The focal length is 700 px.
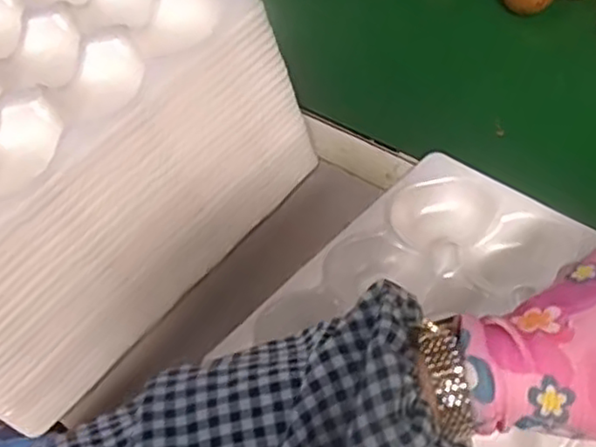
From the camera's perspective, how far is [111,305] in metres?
0.474

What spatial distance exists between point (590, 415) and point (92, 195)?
0.304m

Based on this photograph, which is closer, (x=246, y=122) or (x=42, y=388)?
(x=42, y=388)

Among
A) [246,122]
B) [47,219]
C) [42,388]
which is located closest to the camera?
[47,219]

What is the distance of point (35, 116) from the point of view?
0.446 meters

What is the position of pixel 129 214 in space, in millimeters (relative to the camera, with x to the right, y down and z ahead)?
(-104, -5, 458)

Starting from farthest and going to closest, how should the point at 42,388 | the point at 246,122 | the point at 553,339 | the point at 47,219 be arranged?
the point at 246,122 → the point at 42,388 → the point at 47,219 → the point at 553,339

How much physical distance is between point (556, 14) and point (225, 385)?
57.7 centimetres

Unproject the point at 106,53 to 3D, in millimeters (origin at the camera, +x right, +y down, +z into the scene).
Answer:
(-122, -110, 481)

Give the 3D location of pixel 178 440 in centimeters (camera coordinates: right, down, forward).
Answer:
(-4.8, 8.9, 29.1)

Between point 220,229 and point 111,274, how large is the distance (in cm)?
9.3

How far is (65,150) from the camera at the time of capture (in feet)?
1.371

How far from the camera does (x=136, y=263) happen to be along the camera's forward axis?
476 mm

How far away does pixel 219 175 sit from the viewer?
50.7 centimetres

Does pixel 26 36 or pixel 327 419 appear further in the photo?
pixel 26 36

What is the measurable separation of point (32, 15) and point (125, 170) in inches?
6.33

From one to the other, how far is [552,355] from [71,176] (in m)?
0.282

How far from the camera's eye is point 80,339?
46.5 cm

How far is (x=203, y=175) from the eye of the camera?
49.5 centimetres

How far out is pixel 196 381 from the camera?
1.028 feet

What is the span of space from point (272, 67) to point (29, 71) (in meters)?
0.158

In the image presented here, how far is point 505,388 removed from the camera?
0.274 metres

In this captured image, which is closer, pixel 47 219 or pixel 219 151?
pixel 47 219
